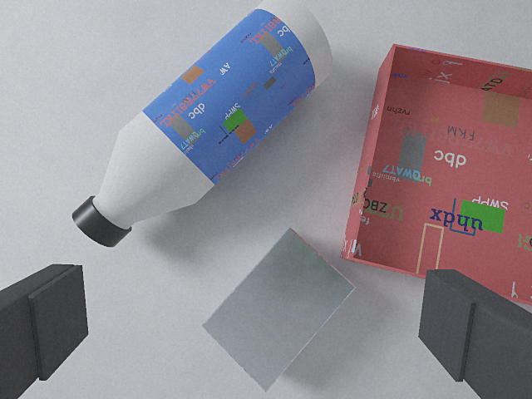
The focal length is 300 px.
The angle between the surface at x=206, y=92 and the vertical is 87 degrees.
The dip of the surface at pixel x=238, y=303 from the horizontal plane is 0 degrees.
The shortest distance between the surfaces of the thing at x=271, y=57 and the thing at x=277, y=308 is 5.0 centimeters.
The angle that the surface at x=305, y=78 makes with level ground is 65 degrees.
